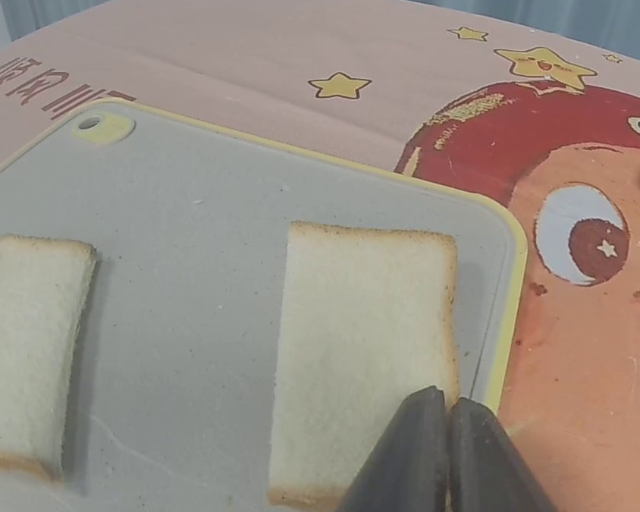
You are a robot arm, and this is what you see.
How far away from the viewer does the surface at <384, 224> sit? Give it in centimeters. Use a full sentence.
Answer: The distance between the lens and the surface at <384, 224> is 14.3 cm.
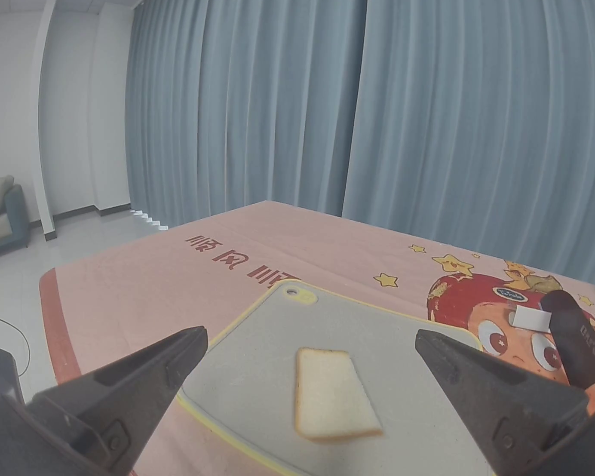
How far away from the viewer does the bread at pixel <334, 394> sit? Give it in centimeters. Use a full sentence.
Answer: The distance between the lens and the bread at pixel <334, 394> is 15.1 cm.
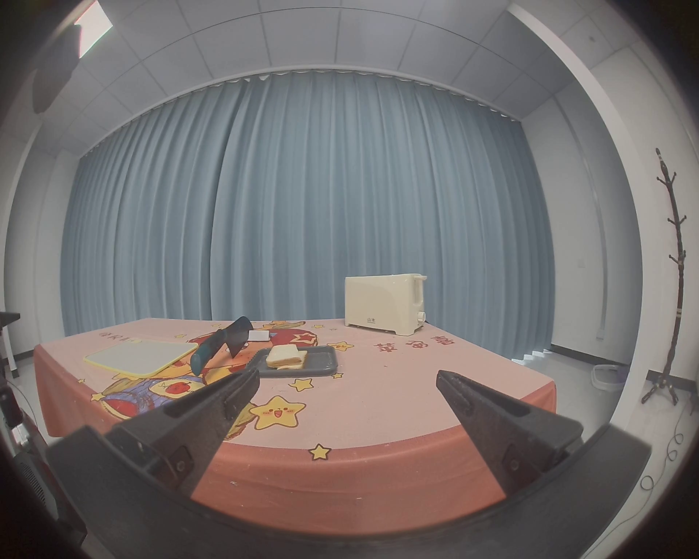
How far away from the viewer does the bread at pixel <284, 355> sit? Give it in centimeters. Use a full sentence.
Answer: The distance between the lens and the bread at pixel <284, 355> is 29.5 cm.
